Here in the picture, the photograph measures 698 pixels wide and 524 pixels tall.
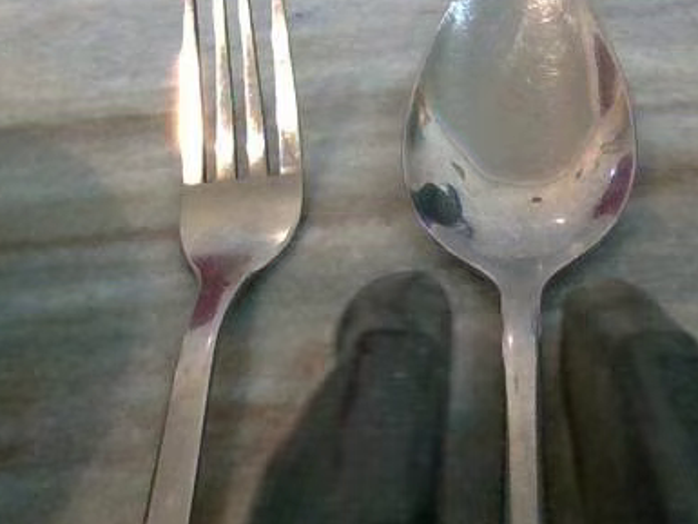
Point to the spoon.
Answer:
[521, 194]

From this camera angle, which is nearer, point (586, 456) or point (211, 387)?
point (586, 456)

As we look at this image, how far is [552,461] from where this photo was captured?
89mm

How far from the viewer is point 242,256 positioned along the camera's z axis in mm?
127

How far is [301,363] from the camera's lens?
110 millimetres

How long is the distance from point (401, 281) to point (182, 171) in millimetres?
54

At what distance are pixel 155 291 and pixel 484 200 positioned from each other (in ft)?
0.19

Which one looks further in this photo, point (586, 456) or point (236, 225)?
point (236, 225)

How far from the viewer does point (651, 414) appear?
0.227 ft

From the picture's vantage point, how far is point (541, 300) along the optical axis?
0.355ft

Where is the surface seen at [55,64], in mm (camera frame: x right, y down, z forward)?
(-71, -48, 190)

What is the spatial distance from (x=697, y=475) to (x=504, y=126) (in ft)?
0.24

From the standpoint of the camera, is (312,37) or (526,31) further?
(312,37)

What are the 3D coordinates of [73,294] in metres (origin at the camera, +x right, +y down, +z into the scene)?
(-0.046, 0.006, 0.129)

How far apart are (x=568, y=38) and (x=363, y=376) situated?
7.7 cm

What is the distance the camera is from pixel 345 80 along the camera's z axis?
0.16 metres

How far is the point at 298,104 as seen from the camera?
0.16 metres

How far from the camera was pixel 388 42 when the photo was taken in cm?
17.1
